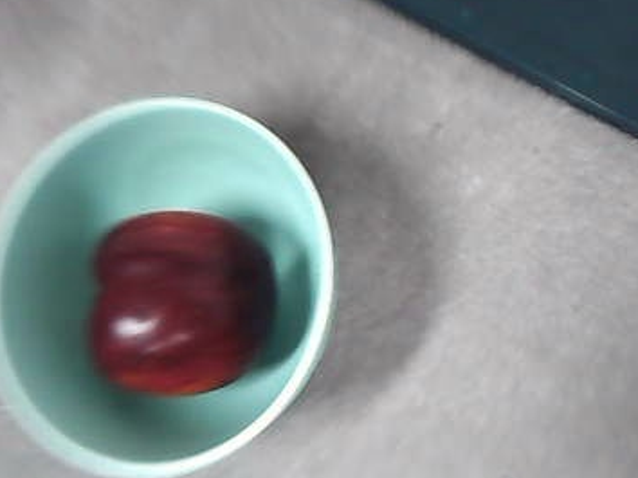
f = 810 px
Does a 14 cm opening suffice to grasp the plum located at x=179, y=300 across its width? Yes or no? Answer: yes
